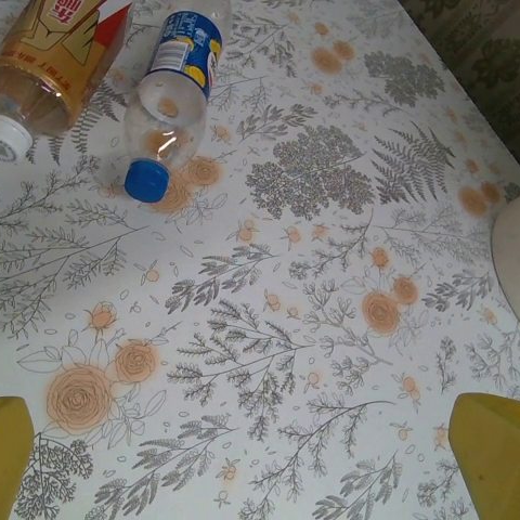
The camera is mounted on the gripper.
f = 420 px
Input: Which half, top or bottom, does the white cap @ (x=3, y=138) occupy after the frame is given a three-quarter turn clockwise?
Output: Bottom
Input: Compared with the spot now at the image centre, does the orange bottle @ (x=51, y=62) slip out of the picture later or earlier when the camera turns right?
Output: Earlier
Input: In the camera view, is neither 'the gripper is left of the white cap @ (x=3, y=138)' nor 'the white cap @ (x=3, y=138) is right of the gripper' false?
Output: No
